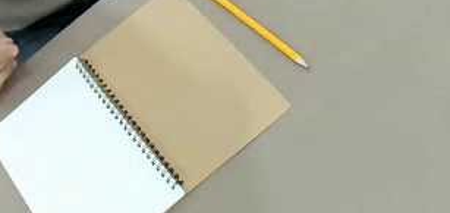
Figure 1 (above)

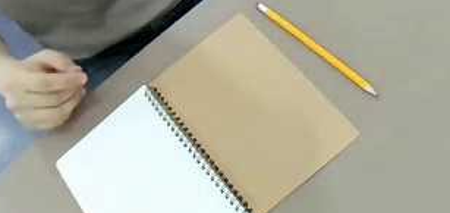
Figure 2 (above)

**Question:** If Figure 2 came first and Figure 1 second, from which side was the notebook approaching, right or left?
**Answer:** Right.

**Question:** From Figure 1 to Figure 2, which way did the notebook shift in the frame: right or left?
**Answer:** Right.

